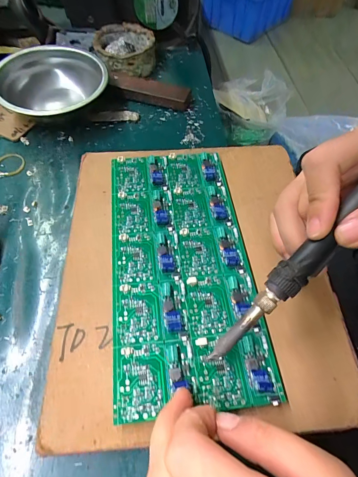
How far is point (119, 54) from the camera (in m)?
0.39
